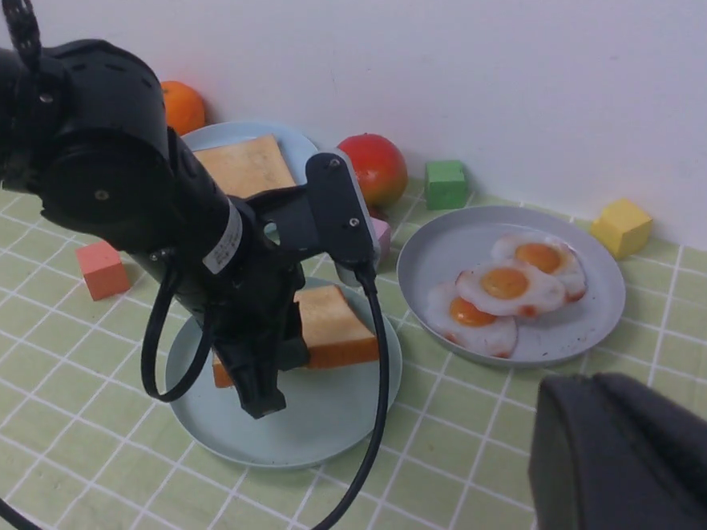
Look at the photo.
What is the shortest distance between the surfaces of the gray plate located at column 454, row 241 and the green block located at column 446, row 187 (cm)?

2.1

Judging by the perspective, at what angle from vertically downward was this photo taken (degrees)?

46

